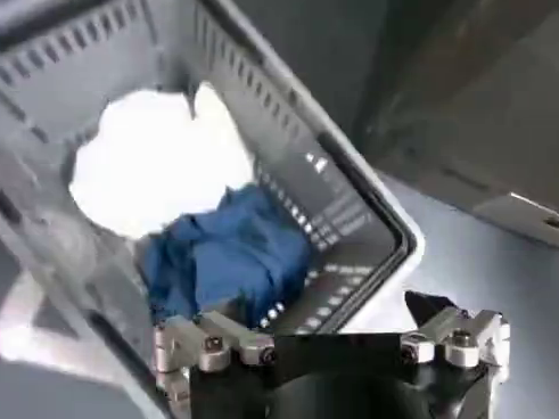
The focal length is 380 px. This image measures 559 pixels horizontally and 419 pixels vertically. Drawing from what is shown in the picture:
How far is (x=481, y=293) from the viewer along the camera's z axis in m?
0.43

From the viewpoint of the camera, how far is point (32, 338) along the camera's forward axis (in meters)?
0.39

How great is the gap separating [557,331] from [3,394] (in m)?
0.60

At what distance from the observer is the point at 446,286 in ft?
1.42

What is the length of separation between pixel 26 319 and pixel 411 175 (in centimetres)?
44.4

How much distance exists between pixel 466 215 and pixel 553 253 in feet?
0.41

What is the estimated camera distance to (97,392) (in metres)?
0.38

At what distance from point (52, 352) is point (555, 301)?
57.0 cm

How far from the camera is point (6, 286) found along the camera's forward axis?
0.41 metres

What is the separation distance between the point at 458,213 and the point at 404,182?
8.3 cm

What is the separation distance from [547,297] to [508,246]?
76 millimetres

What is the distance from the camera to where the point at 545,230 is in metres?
0.43

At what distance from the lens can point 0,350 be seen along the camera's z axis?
38.9 centimetres

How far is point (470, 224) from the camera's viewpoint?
46.2cm

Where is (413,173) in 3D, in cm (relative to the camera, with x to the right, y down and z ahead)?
(16.1, -4.3, 43.6)

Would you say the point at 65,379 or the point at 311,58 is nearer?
the point at 65,379

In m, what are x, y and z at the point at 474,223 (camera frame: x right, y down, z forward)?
(0.250, 0.018, 0.463)

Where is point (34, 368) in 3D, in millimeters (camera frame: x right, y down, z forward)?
(-239, 156, 385)

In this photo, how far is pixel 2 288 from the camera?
1.332 feet
